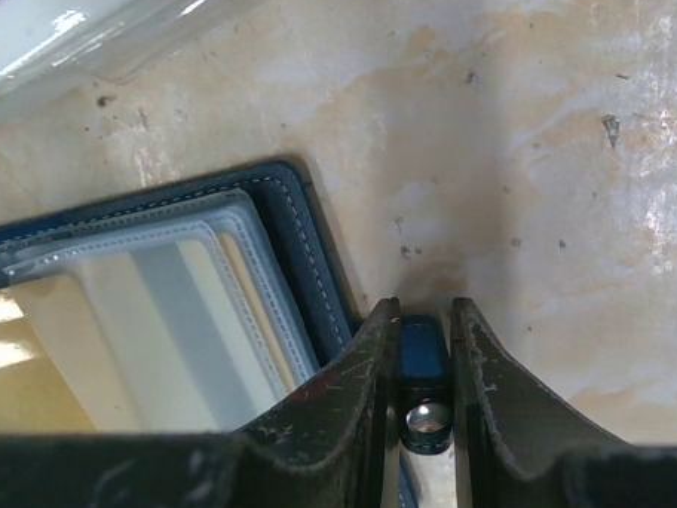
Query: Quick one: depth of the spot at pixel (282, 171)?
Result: Depth: 0.142 metres.
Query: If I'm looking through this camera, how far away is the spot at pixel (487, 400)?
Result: About 0.085 metres.
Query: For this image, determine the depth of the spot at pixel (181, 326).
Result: It's 0.155 metres away.
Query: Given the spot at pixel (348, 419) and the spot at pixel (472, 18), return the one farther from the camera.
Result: The spot at pixel (472, 18), I'd say.
